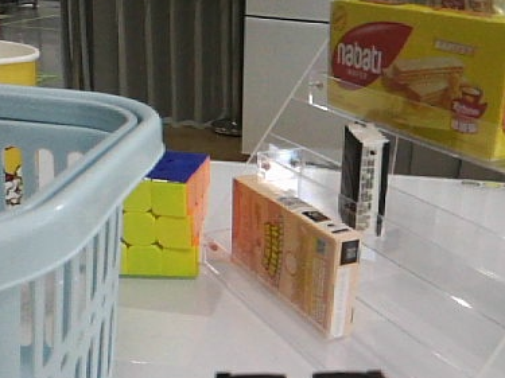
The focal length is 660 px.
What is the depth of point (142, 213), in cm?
55.2
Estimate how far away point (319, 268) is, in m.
0.483
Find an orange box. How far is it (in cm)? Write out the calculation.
Position in the image: (450, 77)
Edges: (425, 139), (442, 10)
Span in pixels = sqrt((442 - 425)^2 + (139 - 10)^2) = 130 px
True span: about 9.1 cm
Depth = focal length * true span / span in pixels = 660 * 9.1 / 130 = 46.2 cm
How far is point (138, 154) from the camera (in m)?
0.304
